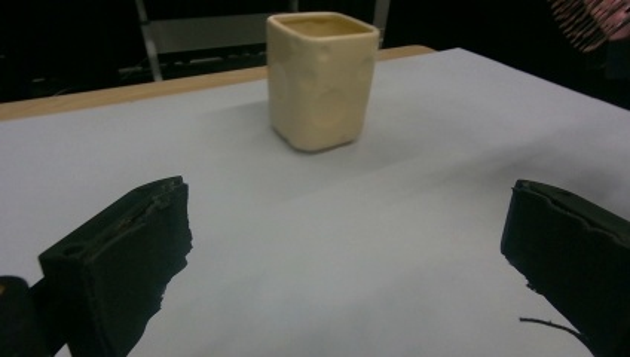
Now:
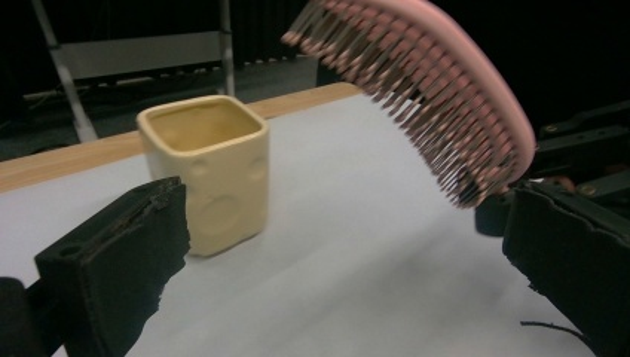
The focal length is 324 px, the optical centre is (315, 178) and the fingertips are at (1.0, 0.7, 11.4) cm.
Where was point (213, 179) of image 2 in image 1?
[331, 68]
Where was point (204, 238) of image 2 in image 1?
[313, 130]
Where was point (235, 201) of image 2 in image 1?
[343, 98]
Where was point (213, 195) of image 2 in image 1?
[328, 85]
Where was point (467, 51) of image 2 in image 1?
out of view
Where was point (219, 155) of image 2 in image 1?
[341, 44]
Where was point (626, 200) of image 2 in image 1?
out of view
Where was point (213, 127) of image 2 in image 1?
[331, 31]
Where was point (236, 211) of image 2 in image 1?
[342, 109]
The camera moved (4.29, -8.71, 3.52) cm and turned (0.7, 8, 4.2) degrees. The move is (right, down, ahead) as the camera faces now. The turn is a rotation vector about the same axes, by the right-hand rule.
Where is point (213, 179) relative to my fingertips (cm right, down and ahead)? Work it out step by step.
In image 1: (331, 68)
Lens distortion: small
With the camera's turn undone = (331, 68) rotated by (-0.7, -8, -4.2) degrees = (278, 73)
Parallax in y = 73 - 179 = -106 px
Pixels from centre = 73 - 178 = -105 px
Depth = (focal length · move down - pixels from centre · move ahead) / parallax = (324 · (-8.71) - (-105) · 3.52) / (-106) = (-2822.04 - (-369.6)) / (-106) = -2452.44 / (-106) = 23.1 cm
Right of the camera = (x - centre x) · depth / focal length = (213 - 315) · 23.1 / 324 = -7.3 cm
Down from the camera = (y - centre y) · depth / focal length = (179 - 178) · 23.1 / 324 = 0.1 cm
From the fingertips = (right, down, depth) - fingertips = (-7.3, 0.1, 23.1) - (1.0, 0.7, 11.4) = (-8.3, -0.6, 11.7) cm
Between the fingers? no
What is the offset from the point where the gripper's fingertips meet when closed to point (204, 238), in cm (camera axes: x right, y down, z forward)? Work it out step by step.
In image 1: (313, 130)
Lens distortion: small
With the camera's turn undone = (313, 130) rotated by (-0.7, -8, -4.2) degrees = (264, 135)
Parallax in y = 135 - 238 = -103 px
Pixels from centre = 135 - 178 = -43 px
Depth = (focal length · move down - pixels from centre · move ahead) / parallax = (324 · (-8.71) - (-43) · 3.52) / (-103) = (-2822.04 - (-151.36)) / (-103) = -2670.68 / (-103) = 25.9 cm
Right of the camera = (x - centre x) · depth / focal length = (204 - 315) · 25.9 / 324 = -8.9 cm
Down from the camera = (y - centre y) · depth / focal length = (238 - 178) · 25.9 / 324 = 4.8 cm
From the fingertips = (right, down, depth) - fingertips = (-8.9, 4.8, 25.9) - (1.0, 0.7, 11.4) = (-9.9, 4.1, 14.5) cm
Between the fingers? no
